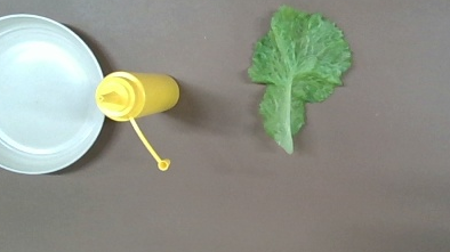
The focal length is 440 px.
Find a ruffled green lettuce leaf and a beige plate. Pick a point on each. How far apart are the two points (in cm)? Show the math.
Ruffled green lettuce leaf: pixel (298, 65), depth: about 53.3 cm
Beige plate: pixel (23, 94), depth: about 56.3 cm
Difference in the image plane: about 35.3 cm
Depth difference = 56.3 - 53.3 = 3.0 cm
Total distance = sqrt(difference in the image plane^2 + depth difference^2) = sqrt(35.3^2 + 3.0^2) = 35.4 cm
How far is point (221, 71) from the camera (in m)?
0.558
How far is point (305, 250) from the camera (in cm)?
57.8
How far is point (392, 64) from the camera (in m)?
0.549
